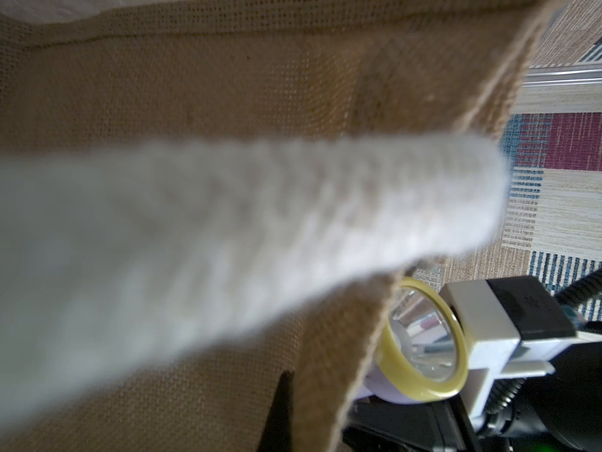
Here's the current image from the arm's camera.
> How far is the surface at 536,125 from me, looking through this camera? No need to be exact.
63 cm
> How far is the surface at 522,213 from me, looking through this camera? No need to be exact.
66 cm
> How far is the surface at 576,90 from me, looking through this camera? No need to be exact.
59 cm
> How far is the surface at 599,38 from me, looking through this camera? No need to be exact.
49 cm
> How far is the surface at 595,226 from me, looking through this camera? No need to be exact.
59 cm
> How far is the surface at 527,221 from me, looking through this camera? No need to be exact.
65 cm
